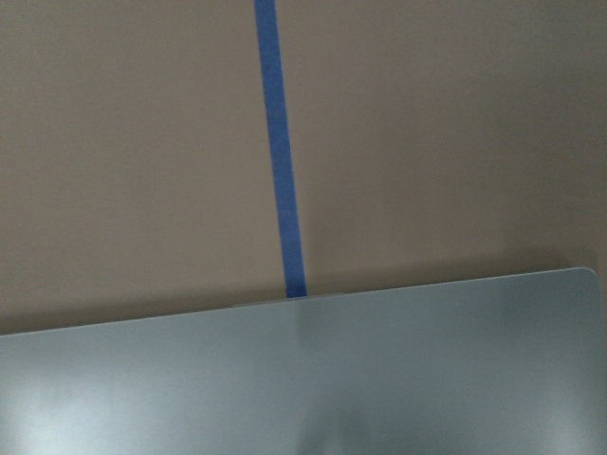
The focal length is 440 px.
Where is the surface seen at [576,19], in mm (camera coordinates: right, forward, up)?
(137, 221, 106)

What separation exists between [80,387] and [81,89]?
0.142 meters

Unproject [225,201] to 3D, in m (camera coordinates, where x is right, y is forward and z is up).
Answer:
(-0.039, 0.217, 0.014)

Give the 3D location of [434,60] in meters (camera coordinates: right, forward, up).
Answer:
(0.065, 0.219, 0.084)

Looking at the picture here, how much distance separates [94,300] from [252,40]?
149 millimetres

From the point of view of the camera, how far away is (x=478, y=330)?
8.34 inches

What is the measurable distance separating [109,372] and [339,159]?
14.9cm

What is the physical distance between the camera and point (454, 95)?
0.721 ft

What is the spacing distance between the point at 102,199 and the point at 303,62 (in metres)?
0.119

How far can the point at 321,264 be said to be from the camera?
21.8 centimetres

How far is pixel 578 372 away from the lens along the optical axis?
0.699 ft

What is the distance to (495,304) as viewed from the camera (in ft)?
0.696

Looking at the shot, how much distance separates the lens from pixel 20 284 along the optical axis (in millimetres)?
214

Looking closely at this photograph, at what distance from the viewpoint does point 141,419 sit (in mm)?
206

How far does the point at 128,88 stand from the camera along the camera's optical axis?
0.215 m

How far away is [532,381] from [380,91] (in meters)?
0.159

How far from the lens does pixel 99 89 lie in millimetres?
215

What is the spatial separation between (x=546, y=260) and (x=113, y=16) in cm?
24.5
